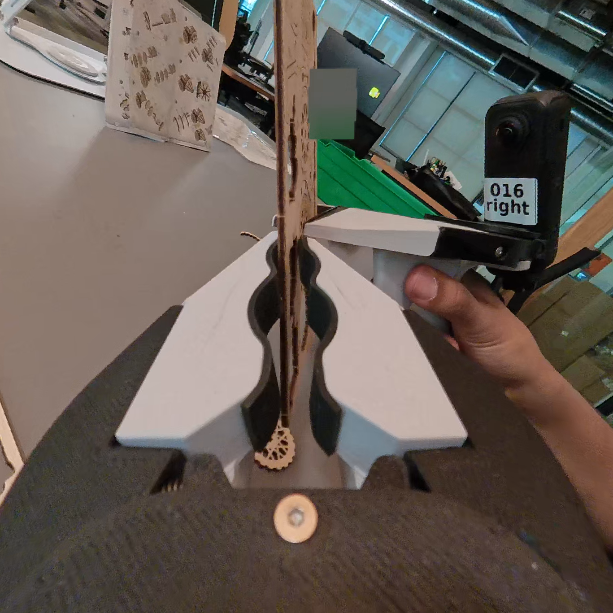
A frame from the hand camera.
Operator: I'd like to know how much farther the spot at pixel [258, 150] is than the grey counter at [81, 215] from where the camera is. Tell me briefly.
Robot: 485 mm, approximately.
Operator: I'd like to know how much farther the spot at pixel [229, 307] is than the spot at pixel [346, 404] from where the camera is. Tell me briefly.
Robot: 22 mm, approximately.
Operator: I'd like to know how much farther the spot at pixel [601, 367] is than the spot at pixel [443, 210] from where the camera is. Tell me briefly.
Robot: 2134 mm, approximately.
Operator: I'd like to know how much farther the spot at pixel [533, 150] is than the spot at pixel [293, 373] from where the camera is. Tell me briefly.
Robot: 66 mm, approximately.
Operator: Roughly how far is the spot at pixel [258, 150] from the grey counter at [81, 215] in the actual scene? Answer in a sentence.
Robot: It's about 558 mm.
